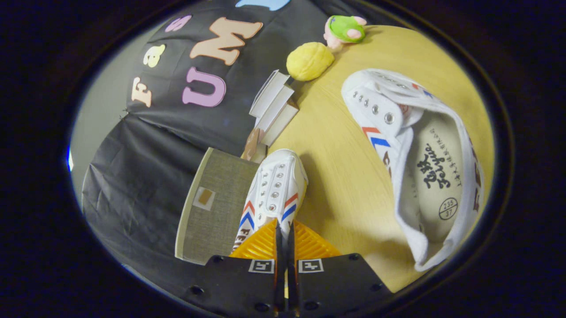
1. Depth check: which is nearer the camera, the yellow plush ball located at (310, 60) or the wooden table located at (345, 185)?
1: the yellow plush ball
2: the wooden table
2
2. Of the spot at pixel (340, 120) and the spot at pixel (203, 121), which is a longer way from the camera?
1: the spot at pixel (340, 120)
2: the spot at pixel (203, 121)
2
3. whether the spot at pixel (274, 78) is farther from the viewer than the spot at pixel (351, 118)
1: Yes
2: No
1
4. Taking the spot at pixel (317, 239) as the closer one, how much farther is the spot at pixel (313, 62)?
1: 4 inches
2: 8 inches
2
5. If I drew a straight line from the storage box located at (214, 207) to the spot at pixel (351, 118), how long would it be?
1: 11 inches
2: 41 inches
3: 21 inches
1
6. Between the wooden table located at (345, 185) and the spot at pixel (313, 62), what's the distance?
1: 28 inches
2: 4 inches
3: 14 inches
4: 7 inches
3
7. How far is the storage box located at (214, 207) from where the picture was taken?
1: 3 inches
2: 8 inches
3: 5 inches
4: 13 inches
2
